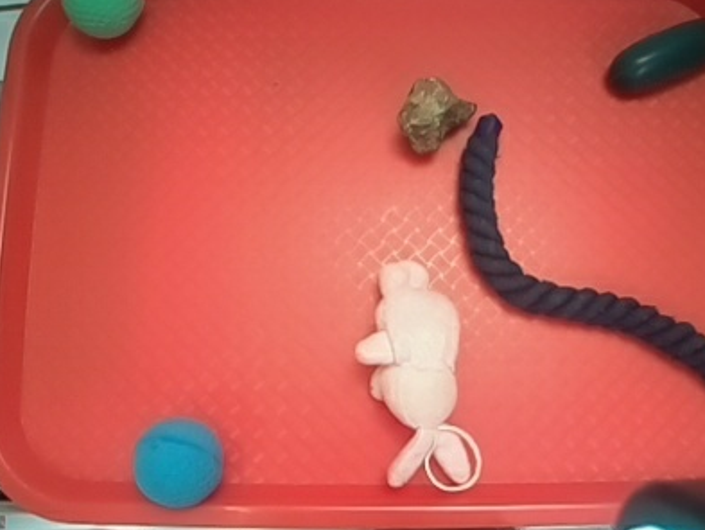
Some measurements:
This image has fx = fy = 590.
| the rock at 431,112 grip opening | 3.1 centimetres |
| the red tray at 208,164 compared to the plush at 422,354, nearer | the plush |
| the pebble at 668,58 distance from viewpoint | 29.4 centimetres |
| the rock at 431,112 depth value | 27.9 centimetres |
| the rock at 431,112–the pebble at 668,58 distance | 12.9 centimetres |
